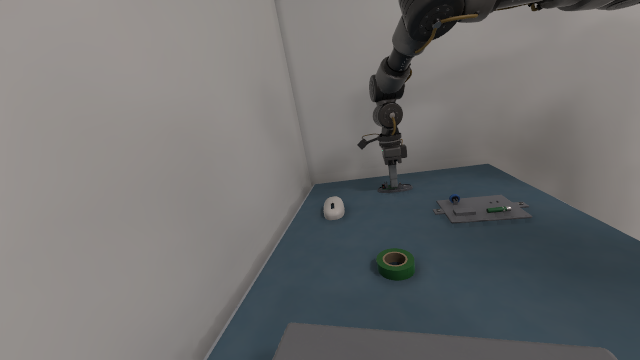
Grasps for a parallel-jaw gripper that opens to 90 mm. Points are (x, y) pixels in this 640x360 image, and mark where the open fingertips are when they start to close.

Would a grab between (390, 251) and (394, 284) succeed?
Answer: Yes

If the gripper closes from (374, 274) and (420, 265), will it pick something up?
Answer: Yes

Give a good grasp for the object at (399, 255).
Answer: [[371, 266], [421, 266]]

